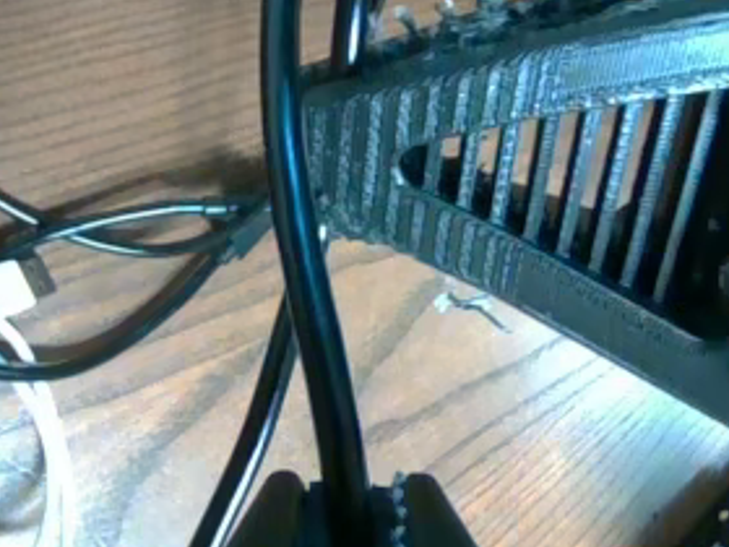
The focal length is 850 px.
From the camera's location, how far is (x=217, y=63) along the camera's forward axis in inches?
10.93

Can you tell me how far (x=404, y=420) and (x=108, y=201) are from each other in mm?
145

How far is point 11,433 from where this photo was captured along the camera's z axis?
239mm

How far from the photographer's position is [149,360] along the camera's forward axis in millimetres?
266

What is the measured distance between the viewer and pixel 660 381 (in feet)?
0.38

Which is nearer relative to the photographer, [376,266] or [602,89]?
[602,89]

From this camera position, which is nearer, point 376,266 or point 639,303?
point 639,303

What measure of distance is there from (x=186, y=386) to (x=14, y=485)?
0.06 m

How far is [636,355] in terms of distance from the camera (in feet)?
0.38

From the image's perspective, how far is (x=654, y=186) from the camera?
0.351 feet

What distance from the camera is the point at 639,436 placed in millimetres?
436

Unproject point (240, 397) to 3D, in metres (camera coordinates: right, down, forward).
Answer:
(-0.042, 0.041, 0.287)

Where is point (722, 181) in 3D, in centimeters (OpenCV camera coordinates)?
(4.5, -1.2, 10.6)

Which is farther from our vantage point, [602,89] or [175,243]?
[175,243]

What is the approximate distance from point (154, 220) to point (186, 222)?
1.1 cm

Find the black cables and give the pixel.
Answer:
(303, 196)

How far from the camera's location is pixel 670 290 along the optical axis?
0.11 metres
